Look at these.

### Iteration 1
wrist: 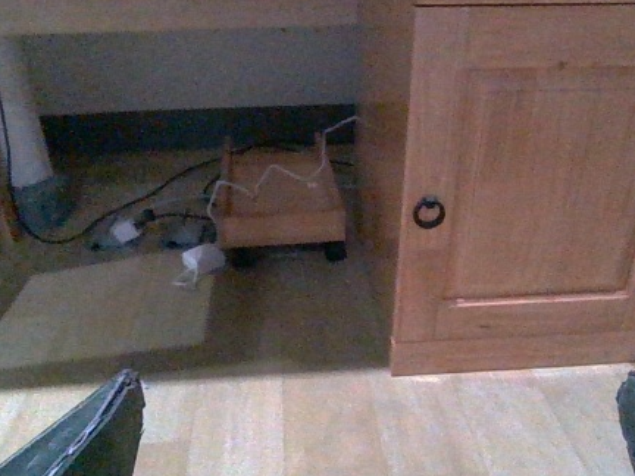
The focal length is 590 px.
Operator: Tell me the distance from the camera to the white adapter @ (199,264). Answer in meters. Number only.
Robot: 1.163

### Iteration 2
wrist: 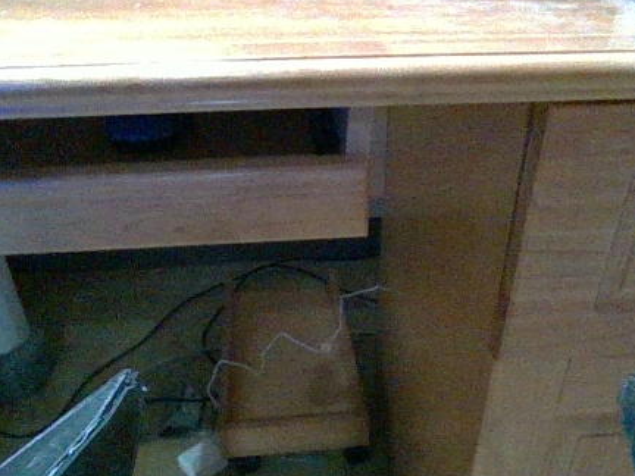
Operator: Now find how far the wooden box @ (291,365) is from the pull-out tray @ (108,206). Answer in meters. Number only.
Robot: 0.801
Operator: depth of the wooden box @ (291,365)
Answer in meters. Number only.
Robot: 1.093
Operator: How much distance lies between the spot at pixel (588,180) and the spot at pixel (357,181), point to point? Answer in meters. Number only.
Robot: 0.140
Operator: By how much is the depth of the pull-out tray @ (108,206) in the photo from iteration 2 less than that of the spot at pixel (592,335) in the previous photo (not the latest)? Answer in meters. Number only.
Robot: 0.528
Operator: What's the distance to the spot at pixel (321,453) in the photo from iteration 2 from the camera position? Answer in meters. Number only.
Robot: 1.016

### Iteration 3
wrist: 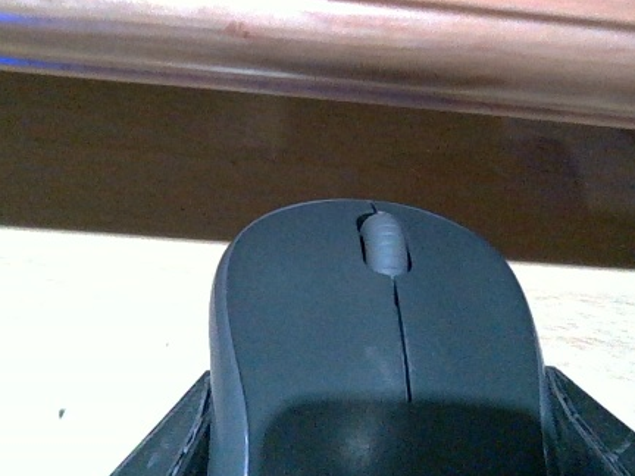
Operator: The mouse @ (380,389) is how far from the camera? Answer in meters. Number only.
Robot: 0.082

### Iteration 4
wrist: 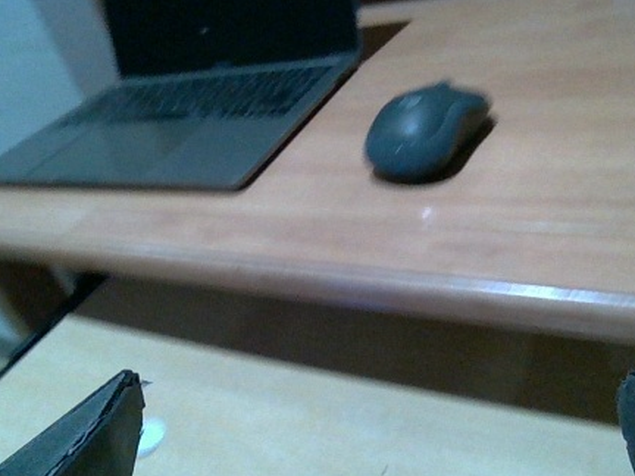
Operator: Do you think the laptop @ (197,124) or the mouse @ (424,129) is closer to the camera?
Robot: mouse
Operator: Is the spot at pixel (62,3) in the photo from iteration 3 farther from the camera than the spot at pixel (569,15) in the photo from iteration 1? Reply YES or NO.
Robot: NO
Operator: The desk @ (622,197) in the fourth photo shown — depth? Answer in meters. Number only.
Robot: 0.264
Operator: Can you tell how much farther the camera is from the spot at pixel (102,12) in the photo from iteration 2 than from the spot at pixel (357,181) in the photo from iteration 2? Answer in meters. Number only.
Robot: 0.119
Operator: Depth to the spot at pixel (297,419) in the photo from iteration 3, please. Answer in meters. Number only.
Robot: 0.079
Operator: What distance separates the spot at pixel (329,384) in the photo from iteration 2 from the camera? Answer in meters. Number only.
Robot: 1.046
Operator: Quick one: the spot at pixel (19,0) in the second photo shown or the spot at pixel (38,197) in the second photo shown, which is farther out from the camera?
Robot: spot at pixel (19,0) in the second photo shown
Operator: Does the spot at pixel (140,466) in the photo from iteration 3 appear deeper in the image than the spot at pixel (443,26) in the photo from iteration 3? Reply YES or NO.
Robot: NO
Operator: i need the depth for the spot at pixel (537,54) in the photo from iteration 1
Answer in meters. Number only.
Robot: 0.686
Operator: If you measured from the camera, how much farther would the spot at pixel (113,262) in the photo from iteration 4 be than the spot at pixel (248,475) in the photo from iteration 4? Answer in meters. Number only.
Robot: 0.055
